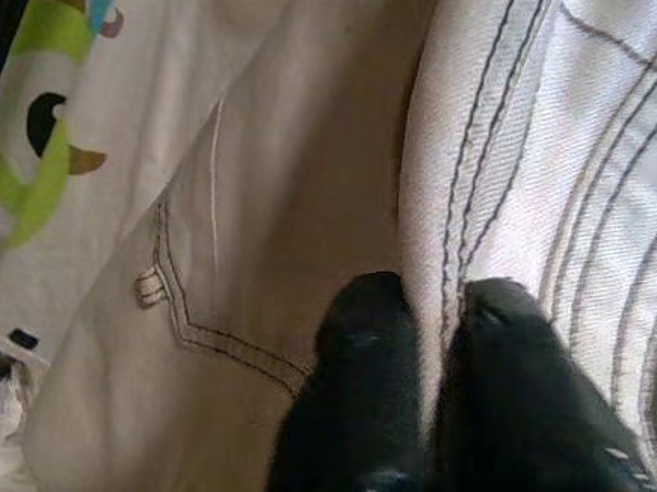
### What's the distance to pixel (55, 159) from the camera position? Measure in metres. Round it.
0.52 m

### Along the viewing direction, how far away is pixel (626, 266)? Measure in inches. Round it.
4 in

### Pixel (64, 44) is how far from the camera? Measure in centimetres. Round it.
50 cm

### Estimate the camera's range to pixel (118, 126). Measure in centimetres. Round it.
47 cm

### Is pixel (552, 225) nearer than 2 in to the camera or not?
no

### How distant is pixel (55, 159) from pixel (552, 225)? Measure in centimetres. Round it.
49 cm

